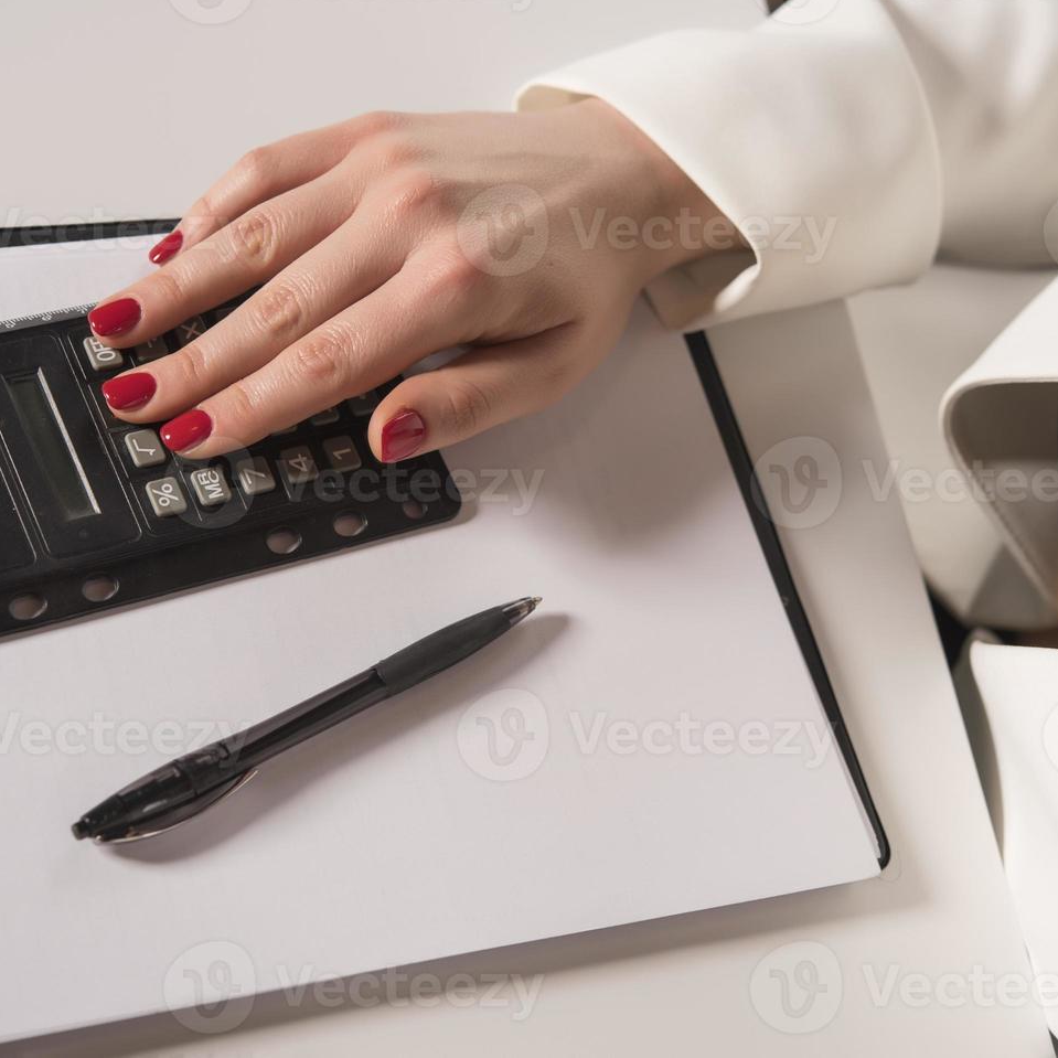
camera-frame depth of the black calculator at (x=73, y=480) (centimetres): 39
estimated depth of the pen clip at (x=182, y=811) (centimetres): 37
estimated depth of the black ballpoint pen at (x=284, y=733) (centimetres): 38
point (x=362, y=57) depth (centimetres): 50
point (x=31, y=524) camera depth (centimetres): 38
